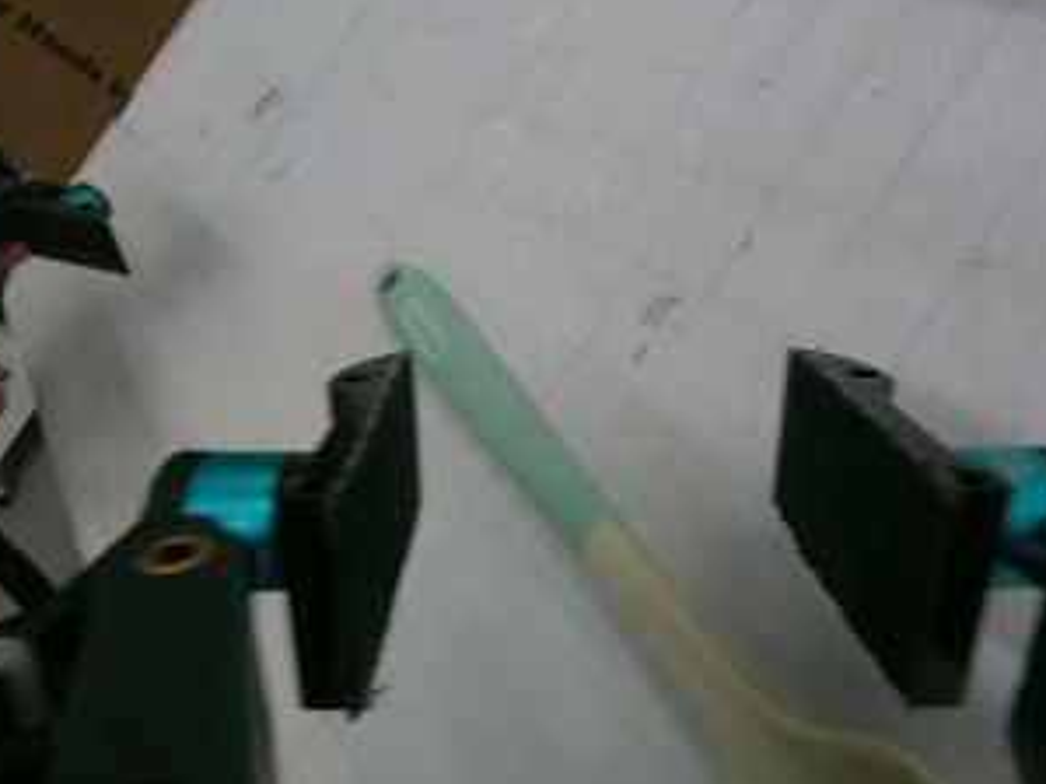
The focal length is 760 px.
the green handle at pixel column 467, row 372 broader than 1 inch

No.

